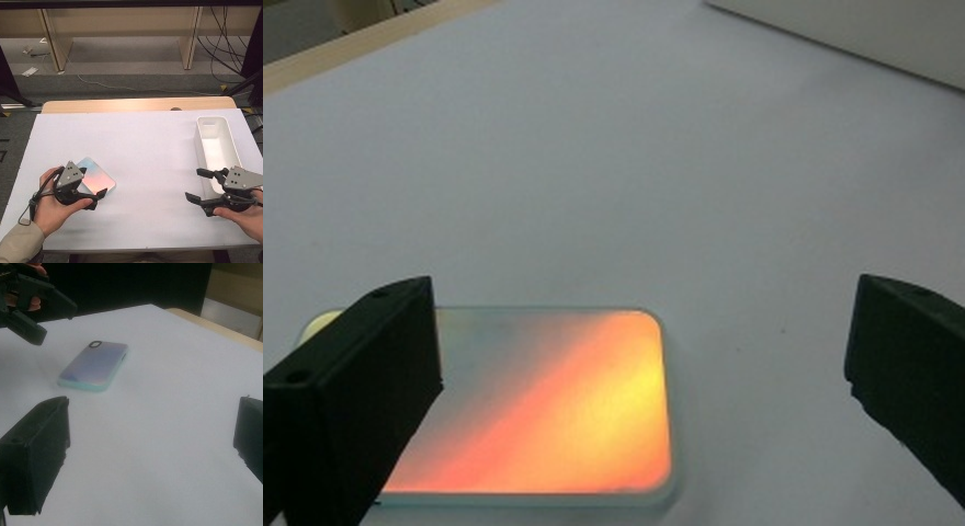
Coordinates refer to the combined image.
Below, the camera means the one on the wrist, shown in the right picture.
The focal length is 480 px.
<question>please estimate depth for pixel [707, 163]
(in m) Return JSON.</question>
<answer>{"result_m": 0.270}</answer>
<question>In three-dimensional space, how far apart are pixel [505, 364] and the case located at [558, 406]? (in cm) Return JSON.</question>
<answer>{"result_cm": 2.8}</answer>
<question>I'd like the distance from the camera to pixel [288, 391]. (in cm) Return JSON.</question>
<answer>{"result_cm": 6.0}</answer>
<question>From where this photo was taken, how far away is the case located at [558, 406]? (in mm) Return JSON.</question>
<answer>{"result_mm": 174}</answer>
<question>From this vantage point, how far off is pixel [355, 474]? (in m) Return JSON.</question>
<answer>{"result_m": 0.068}</answer>
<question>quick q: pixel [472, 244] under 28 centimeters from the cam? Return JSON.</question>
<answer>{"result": true}</answer>
